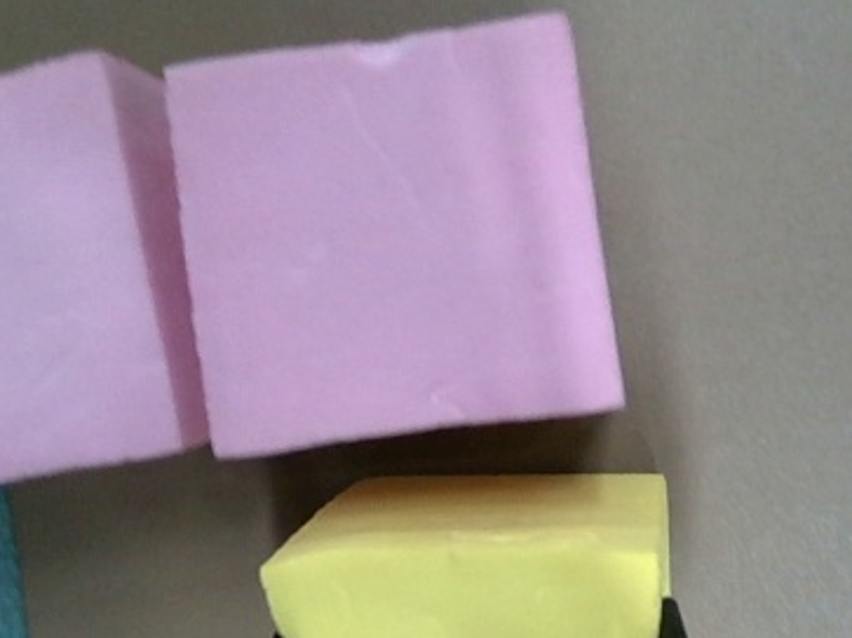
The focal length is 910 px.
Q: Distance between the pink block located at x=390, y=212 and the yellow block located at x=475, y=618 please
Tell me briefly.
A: roughly 5.9 centimetres
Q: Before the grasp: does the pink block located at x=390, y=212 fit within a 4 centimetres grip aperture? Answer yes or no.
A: no
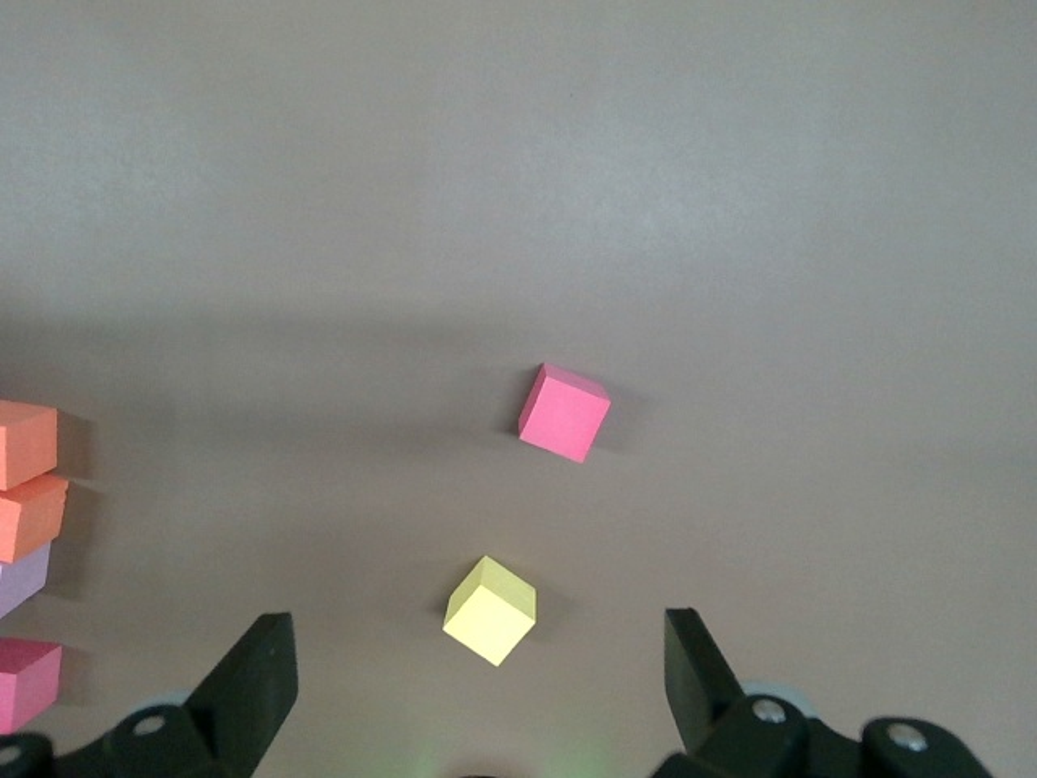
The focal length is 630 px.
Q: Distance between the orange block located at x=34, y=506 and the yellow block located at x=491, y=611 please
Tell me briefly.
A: roughly 43.1 centimetres
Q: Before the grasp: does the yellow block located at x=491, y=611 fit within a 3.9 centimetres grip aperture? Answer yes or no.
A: no
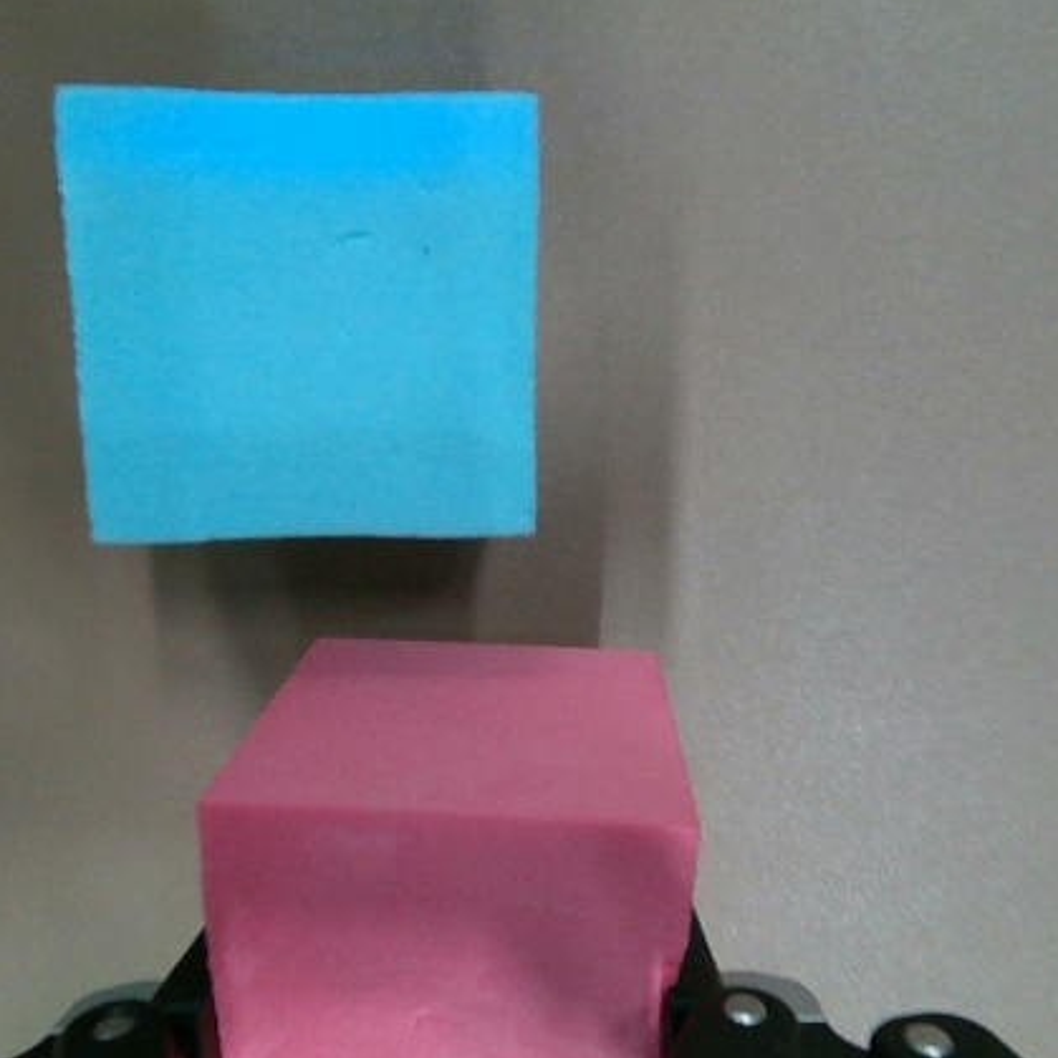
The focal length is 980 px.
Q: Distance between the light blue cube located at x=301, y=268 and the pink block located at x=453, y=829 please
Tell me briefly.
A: roughly 7.4 centimetres
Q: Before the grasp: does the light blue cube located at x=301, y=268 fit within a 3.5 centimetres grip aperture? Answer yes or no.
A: no
